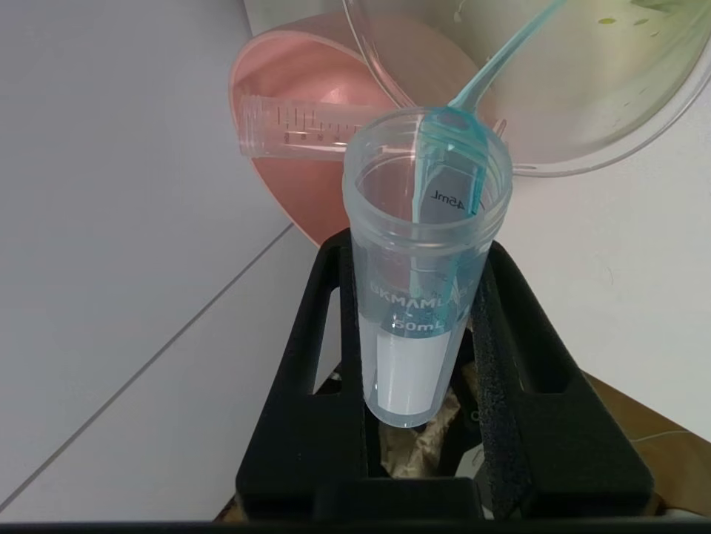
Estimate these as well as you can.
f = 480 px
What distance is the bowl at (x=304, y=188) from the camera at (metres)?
Approx. 0.293 m
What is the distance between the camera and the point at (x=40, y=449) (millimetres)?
Approx. 338 mm
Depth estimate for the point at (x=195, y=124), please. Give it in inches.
Approx. 12.5 in
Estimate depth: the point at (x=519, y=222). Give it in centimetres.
Approx. 29.5 cm
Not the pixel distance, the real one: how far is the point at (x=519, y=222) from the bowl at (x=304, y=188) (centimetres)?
Approx. 13.6 cm
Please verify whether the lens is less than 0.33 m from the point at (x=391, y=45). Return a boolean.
True
